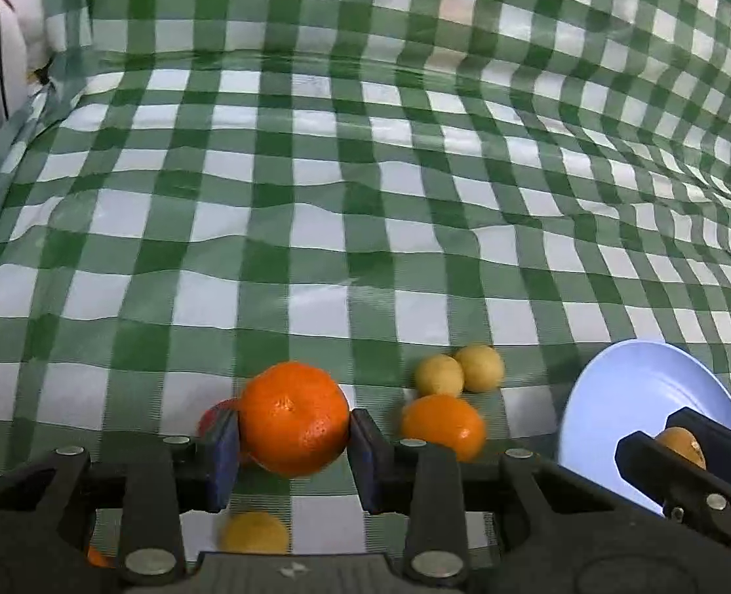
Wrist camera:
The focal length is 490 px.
> Camera distance of the spot at pixel 334,167?
33.5 centimetres
> What's the depth of the spot at pixel 252,317 in this frame?
24.9 centimetres
> Given 50 centimetres, is the spot at pixel 560,440 nearer the camera than that?
yes
> Could you check if the spot at pixel 44,392 is closer to the camera than 9.2 centimetres?
no
> I'm trying to tell which is farther from the camera, the spot at pixel 520,98 or the spot at pixel 35,240.
the spot at pixel 520,98
> What distance separates the spot at pixel 299,259 from the camera?
27.8 centimetres
> For the log: distance between the spot at pixel 520,98 and the spot at pixel 299,259?
32.2 centimetres
